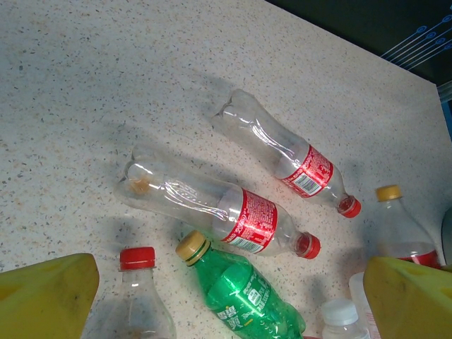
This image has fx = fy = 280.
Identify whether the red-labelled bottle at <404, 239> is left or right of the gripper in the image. Right.
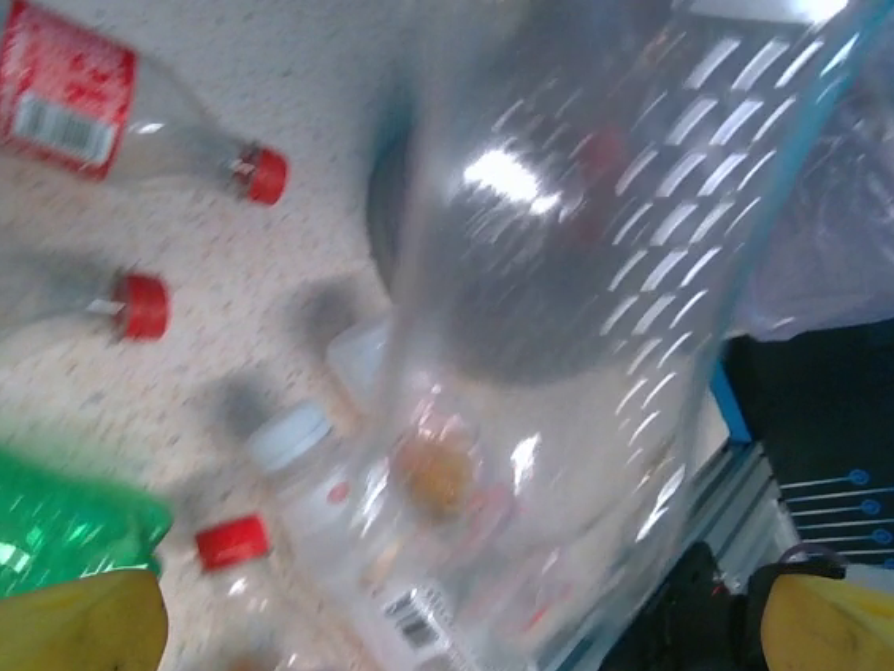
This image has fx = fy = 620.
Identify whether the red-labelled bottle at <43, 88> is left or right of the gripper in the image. Left.
